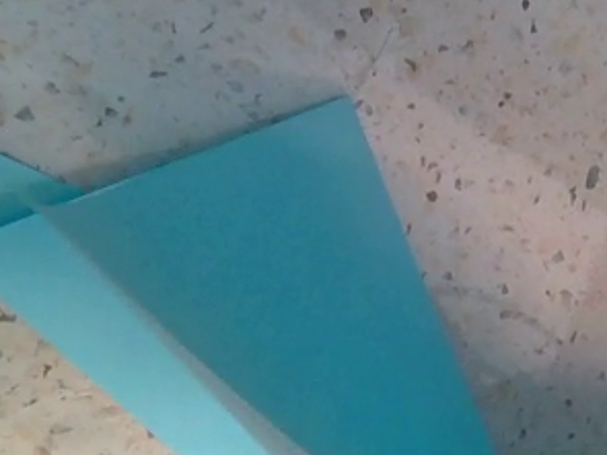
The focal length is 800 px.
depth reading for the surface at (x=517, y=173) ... 17 cm
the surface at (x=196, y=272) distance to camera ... 15 cm
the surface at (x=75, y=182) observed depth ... 14 cm
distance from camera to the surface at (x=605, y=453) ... 19 cm
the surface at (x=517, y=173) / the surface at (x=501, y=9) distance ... 3 cm
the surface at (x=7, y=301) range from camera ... 14 cm
